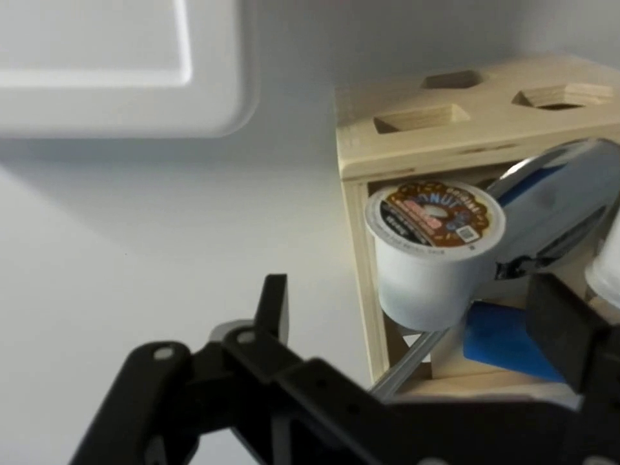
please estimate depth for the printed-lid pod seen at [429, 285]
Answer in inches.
6.5 inches.
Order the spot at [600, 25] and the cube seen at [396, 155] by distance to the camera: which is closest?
The cube seen at [396, 155].
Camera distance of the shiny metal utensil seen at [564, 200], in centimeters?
17.5 centimeters.
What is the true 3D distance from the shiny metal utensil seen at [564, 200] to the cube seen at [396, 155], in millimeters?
65 millimeters.
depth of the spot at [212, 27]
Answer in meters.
0.171 meters.
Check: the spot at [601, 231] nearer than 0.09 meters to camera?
No.
